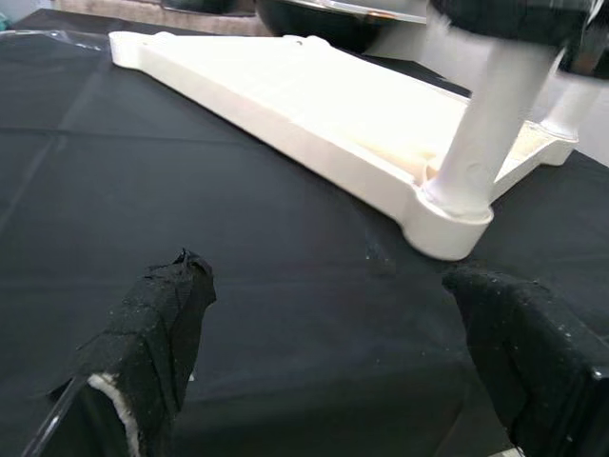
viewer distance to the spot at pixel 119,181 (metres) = 0.269
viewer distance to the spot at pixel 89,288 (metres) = 0.188
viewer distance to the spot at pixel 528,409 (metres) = 0.072
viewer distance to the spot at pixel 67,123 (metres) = 0.327
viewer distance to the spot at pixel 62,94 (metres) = 0.376
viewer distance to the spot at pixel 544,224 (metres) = 0.344
